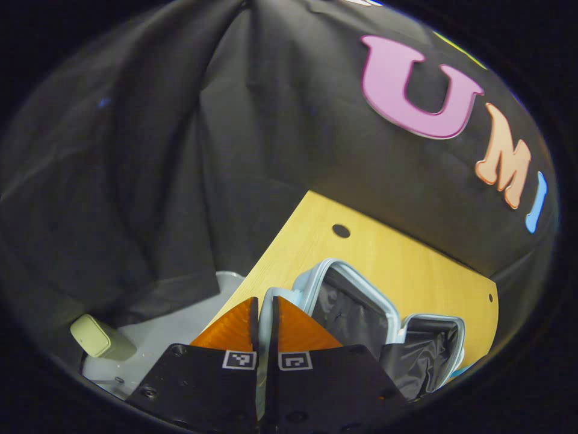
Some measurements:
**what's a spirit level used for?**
it's used to check whether a surface is perfectly horizontal or vertical.

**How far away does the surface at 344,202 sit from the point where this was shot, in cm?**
62.0 centimeters.

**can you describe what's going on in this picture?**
a gripper with orange fingers is held over an open light blue bag with a dark lining, which sits by a light wooden board. black fabric covers the background, with some colorful letters on it at the upper right. there's also a grey surface and a pale yellow-green block-like object at the lower left.

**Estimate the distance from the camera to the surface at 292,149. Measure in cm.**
54.2 centimeters.

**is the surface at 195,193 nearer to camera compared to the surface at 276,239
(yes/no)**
No.

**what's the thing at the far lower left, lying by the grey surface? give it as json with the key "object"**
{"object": "pale yellow-green block-like item with rounded edges"}

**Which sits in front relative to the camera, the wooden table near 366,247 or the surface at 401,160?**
The surface at 401,160.

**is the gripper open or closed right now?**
it looks nearly closed, with the fingers close together around a bit of light blue material.

